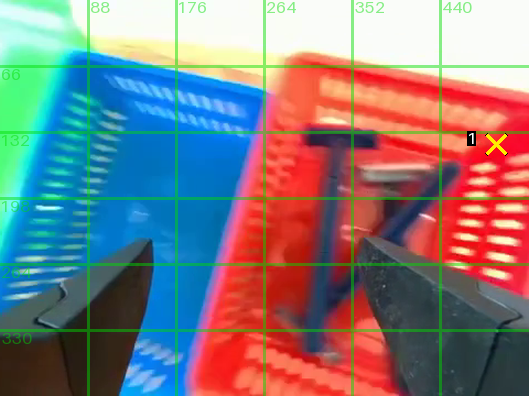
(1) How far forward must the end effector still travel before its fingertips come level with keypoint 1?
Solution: 6.7 centimetres
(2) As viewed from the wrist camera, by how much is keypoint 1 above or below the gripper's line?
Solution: Up: 2.2 centimetres
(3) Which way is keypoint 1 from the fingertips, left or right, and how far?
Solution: Right: 11.2 centimetres
